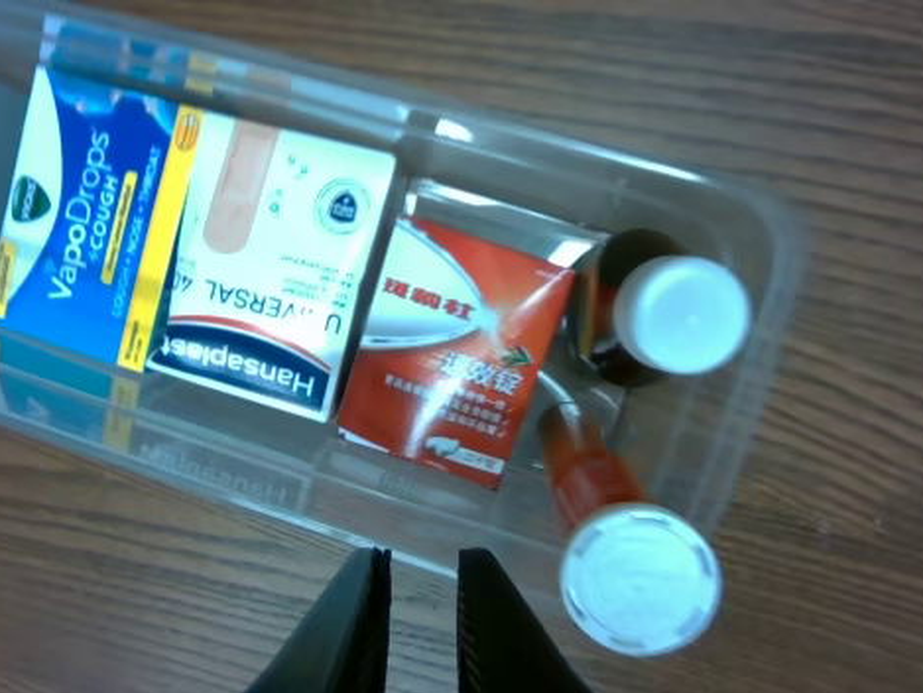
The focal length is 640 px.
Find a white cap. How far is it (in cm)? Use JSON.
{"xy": [642, 587], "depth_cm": 14.3}
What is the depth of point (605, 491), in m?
0.168
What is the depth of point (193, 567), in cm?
31.3
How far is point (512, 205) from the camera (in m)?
0.274
